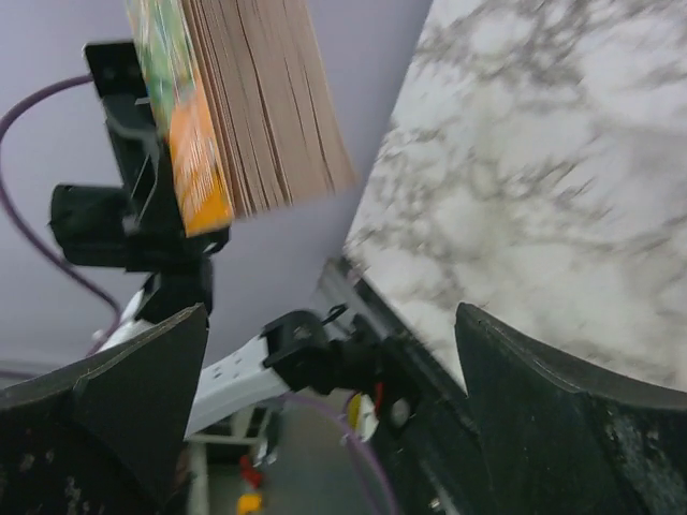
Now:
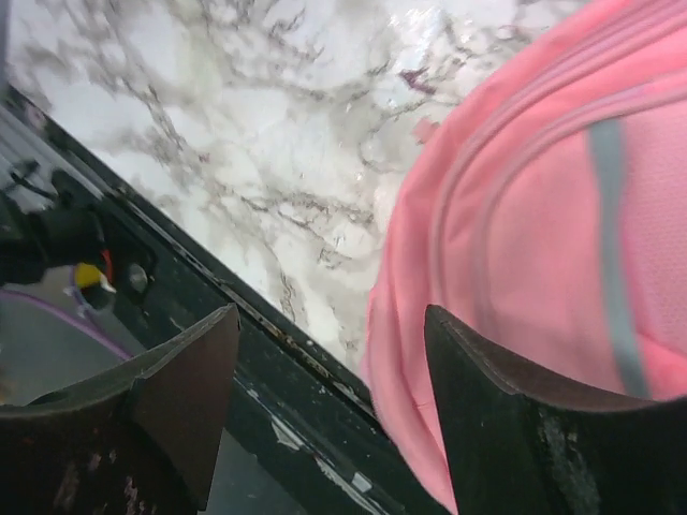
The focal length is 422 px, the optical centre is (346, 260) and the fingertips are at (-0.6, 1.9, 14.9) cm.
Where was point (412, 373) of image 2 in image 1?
out of view
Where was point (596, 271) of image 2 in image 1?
out of view
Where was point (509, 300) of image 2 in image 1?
out of view
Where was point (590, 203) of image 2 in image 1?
out of view
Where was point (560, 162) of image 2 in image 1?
out of view
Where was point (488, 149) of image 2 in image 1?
out of view
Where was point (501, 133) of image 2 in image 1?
out of view
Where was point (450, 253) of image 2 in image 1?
out of view
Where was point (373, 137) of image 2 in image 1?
[673, 286]
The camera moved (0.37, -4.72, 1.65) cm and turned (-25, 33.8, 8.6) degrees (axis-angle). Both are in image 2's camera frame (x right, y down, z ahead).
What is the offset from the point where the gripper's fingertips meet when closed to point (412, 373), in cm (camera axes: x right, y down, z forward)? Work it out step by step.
Match in image 1: out of view, so can't triangulate
Estimated depth ≈ 22.6 cm
Right of the camera = (x - centre x) * depth / focal length = (412 - 346) * 22.6 / 422 = 3.5 cm
Down from the camera = (y - centre y) * depth / focal length = (373 - 260) * 22.6 / 422 = 6.1 cm
From the fingertips = (right, down, depth) - fingertips = (3.5, 6.1, 22.6) - (-0.6, 1.9, 14.9) = (4.1, 4.2, 7.7) cm
Between the fingers? no
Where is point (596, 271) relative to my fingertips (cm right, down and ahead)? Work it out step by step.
Match in image 1: out of view, so can't triangulate
Estimated depth ≈ 15.4 cm
Right of the camera = (x - centre x) * depth / focal length = (596 - 346) * 15.4 / 422 = 9.1 cm
Down from the camera = (y - centre y) * depth / focal length = (271 - 260) * 15.4 / 422 = 0.4 cm
From the fingertips = (right, down, depth) - fingertips = (9.1, 0.4, 15.4) - (-0.6, 1.9, 14.9) = (9.7, -1.5, 0.5) cm
Between the fingers? no
